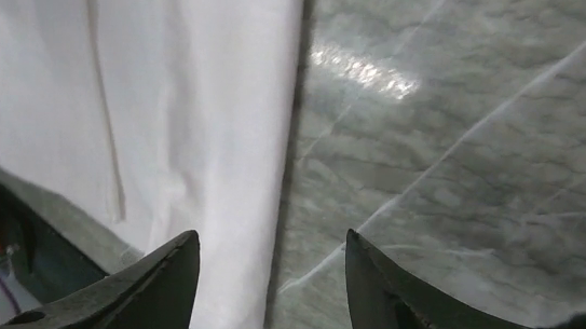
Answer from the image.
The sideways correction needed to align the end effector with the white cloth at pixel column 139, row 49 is 0.074 m left.
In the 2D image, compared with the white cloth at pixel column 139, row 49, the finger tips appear lower.
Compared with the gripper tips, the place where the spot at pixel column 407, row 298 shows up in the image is lower.
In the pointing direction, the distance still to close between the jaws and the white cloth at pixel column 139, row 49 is 0.119 m.
